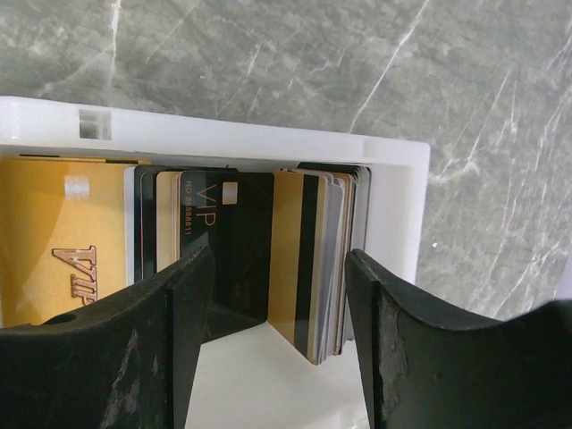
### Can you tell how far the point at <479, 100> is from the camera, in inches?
11.4 in.

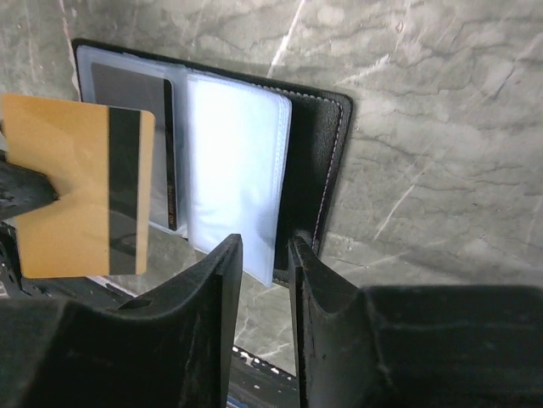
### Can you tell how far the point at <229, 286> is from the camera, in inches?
4.5 in.

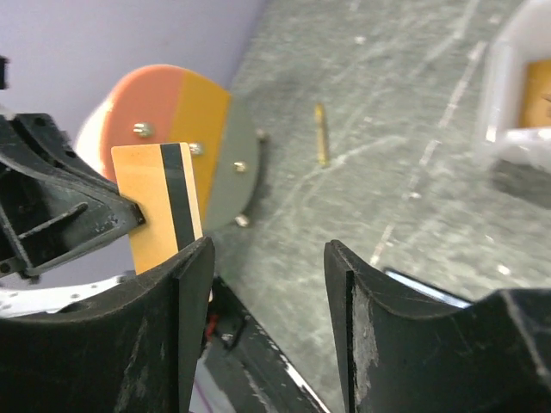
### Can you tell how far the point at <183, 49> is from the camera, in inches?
27.1 in.

